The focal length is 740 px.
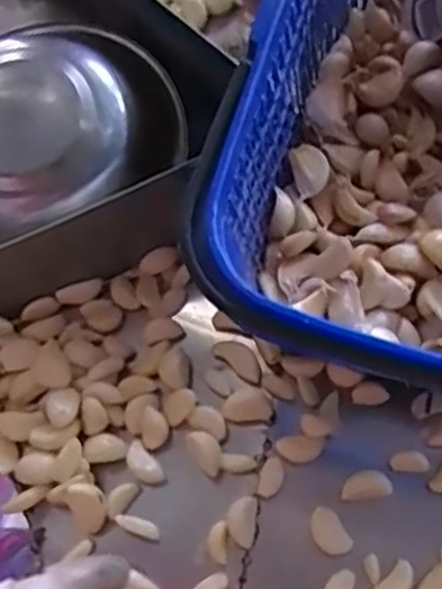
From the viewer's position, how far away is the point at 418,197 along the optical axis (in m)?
0.431

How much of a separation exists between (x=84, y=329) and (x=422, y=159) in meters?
0.245

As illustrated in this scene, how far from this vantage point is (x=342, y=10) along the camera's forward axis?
0.481 m

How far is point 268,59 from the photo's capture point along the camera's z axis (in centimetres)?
35.3

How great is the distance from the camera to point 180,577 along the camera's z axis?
0.435m

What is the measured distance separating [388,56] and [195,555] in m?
0.324

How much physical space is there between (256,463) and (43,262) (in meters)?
0.182

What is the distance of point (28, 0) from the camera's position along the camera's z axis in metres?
0.634

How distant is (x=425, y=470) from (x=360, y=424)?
4.9 centimetres

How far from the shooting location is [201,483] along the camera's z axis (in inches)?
18.10

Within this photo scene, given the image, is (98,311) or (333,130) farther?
(98,311)

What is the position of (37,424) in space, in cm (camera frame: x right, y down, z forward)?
(-11.2, 8.2, 47.6)

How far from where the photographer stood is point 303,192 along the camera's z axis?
1.392 ft

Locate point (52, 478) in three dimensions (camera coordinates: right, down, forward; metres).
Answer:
(-0.101, 0.112, 0.461)

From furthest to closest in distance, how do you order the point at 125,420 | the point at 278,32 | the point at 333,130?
the point at 125,420 → the point at 333,130 → the point at 278,32

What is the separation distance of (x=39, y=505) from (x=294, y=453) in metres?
0.159

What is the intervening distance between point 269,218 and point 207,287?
10.5cm

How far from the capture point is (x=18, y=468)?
46.4cm

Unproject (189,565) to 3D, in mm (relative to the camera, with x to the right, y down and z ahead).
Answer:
(-18, 160, 437)

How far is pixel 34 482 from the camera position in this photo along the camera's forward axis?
461 millimetres

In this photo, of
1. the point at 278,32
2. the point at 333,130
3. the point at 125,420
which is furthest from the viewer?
the point at 125,420
